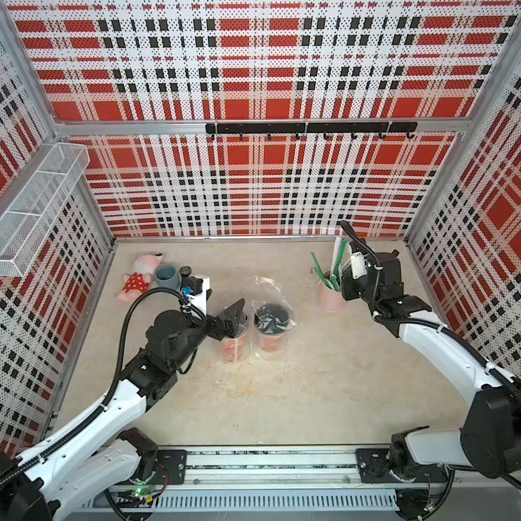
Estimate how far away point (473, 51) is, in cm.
78.7
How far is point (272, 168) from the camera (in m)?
1.05
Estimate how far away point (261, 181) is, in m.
1.10
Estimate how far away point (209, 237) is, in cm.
128.3
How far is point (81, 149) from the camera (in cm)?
88.7
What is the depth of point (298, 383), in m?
0.88
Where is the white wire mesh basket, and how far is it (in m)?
(30, 210), 0.775 m
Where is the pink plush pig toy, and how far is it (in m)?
(135, 285), 1.020 m
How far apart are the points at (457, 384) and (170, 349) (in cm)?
47.1
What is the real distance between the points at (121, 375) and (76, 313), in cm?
60.7
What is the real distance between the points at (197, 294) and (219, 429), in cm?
40.4
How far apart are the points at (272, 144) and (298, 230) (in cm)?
39.8
